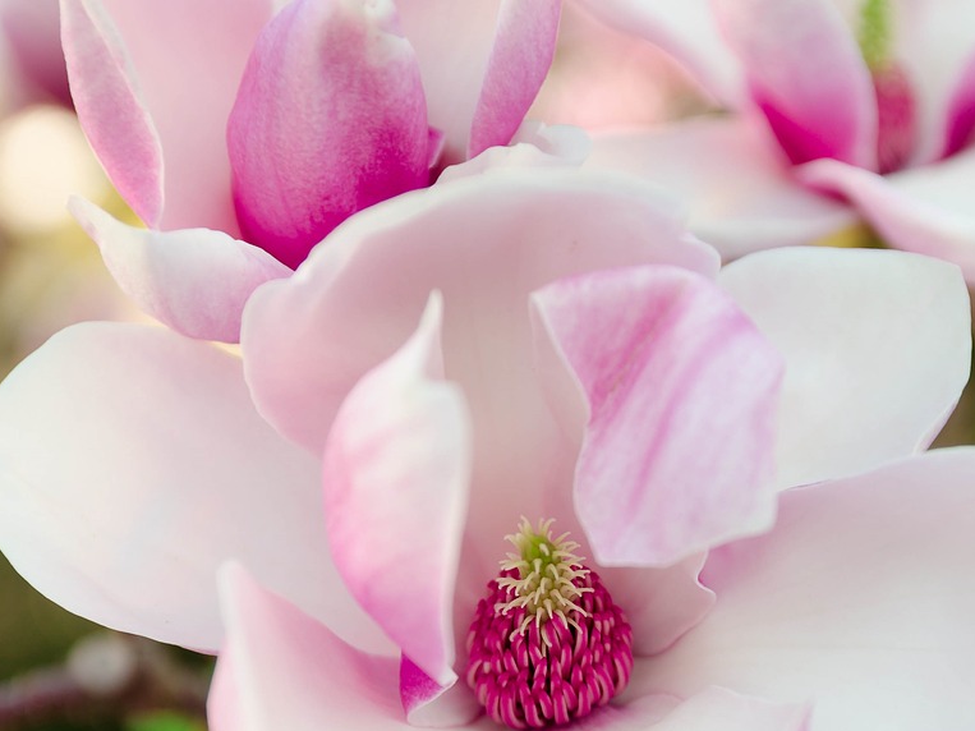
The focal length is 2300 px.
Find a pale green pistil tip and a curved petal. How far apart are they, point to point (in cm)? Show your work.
Pale green pistil tip: at (541, 573), depth ≈ 25.9 cm
Curved petal: at (970, 614), depth ≈ 25.0 cm
Offset across the image ≈ 4.7 cm
Depth offset = 25.9 - 25.0 = 0.9 cm
Straight-line distance = sqrt(offset across the image^2 + depth offset^2) = sqrt(4.7^2 + 0.9^2) = 4.8 cm
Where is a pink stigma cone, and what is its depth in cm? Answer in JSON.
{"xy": [546, 635], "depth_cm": 25.8}
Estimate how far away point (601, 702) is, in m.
0.26
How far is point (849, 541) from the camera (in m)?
0.26
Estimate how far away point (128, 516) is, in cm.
24.5
